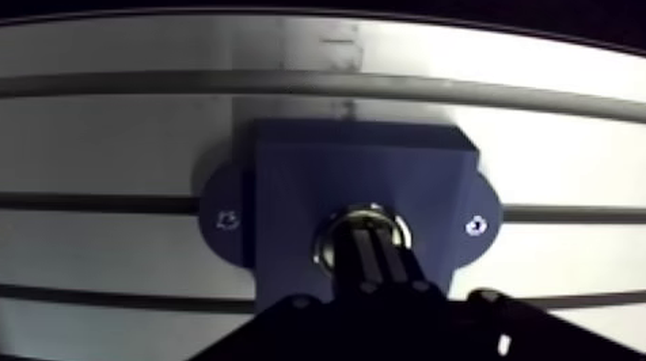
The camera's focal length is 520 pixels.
1. Between pixel column 306, row 186 and the dark blue housing at column 289, row 173, what's the distance, in mm? Just the number.
7
2. Please compute the straight-line distance between pixel column 124, row 276 and the bearing at column 365, row 213. Report lengths in mm. Just the number.
111
3. Depth to the bearing at column 365, row 213, please. Report lengths in mm. Just the number.
175
4. From where this photo was taken, how far away is the dark blue housing at column 289, row 173, in mm? Just the number.
168
5. Now find how far pixel column 468, row 120 is from pixel column 382, row 125. Report lengths in mm. Just the number.
36
